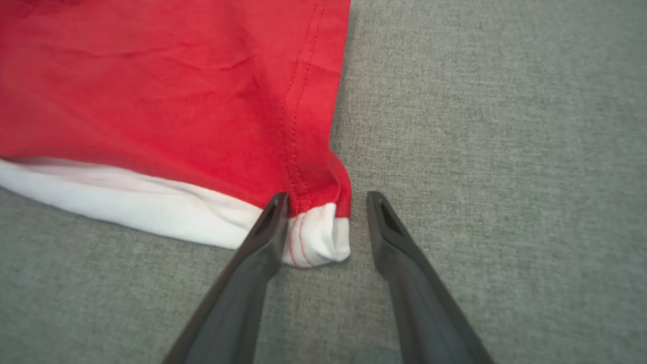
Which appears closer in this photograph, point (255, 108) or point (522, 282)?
point (522, 282)

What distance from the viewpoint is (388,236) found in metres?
0.08

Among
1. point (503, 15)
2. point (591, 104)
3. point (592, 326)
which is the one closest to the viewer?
point (592, 326)

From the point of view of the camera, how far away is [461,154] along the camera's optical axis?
97 millimetres

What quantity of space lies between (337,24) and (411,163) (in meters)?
0.08

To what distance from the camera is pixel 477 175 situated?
0.305 ft

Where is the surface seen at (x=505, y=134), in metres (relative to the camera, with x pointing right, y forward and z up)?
(0.069, 0.099, 0.018)

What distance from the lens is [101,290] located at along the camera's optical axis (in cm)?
9.3

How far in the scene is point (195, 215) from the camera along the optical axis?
3.91 inches

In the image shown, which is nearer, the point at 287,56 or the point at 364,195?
the point at 364,195

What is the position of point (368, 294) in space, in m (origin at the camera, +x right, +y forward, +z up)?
(0.014, 0.083, -0.035)

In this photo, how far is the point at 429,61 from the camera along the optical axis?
0.12 metres

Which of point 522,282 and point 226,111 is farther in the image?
point 226,111

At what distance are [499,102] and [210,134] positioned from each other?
122 mm

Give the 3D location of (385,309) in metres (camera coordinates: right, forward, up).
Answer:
(0.019, 0.081, -0.039)

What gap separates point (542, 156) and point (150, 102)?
0.17 meters

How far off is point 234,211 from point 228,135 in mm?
36

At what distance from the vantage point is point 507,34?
121 millimetres

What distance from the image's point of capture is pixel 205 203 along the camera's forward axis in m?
0.10

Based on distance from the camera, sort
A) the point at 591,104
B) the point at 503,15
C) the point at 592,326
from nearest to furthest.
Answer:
the point at 592,326 < the point at 591,104 < the point at 503,15

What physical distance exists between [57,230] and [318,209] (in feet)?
0.37

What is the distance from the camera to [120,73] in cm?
13.0

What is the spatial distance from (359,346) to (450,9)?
16.0 cm
